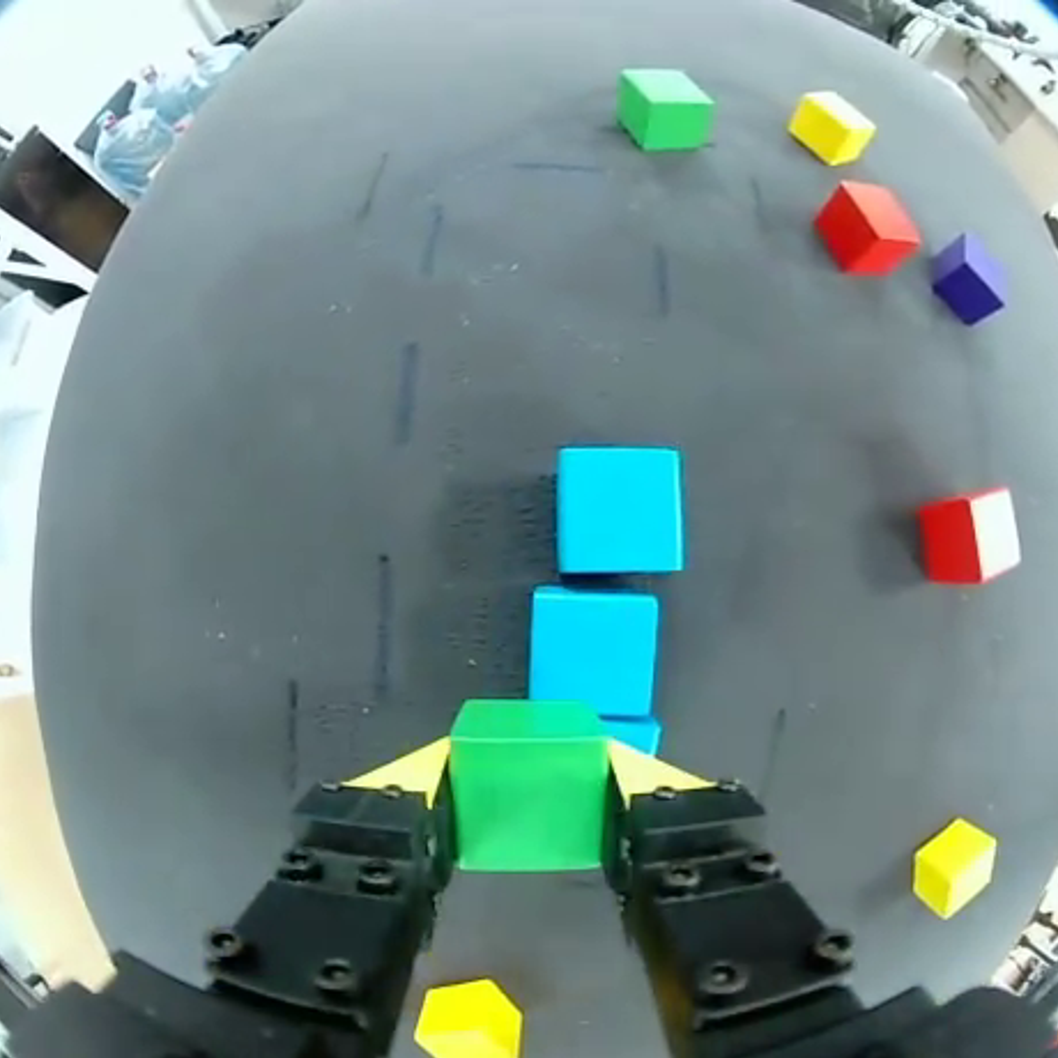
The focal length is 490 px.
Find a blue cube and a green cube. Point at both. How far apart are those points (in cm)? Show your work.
Blue cube: pixel (622, 523), depth ≈ 11.3 cm
Green cube: pixel (530, 760), depth ≈ 8.4 cm
Difference in the image plane ≈ 5.1 cm
Depth difference = 11.3 - 8.4 = 2.9 cm
Straight-line distance = √(difference in the image plane² + depth difference²) = √(5.1² + 2.9²) = 5.9 cm
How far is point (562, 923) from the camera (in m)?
0.14
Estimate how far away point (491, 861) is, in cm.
8.0
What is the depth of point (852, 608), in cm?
13.9
